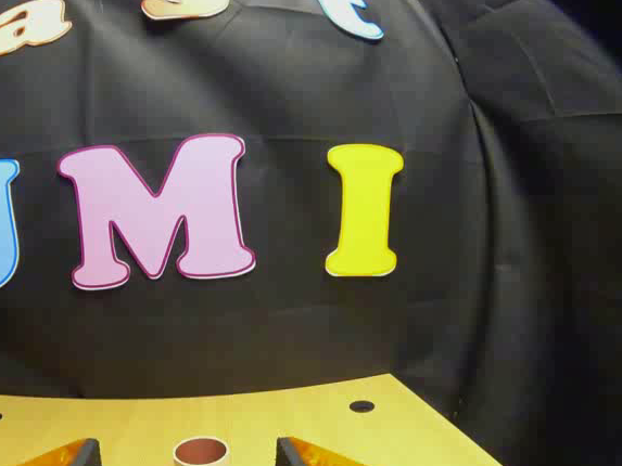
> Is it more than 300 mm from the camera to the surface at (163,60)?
Yes
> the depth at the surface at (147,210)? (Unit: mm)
593 mm
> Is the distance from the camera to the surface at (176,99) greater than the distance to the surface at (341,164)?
No
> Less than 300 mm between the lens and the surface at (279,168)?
No
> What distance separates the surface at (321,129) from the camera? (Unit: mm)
709 mm
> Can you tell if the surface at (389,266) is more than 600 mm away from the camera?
Yes
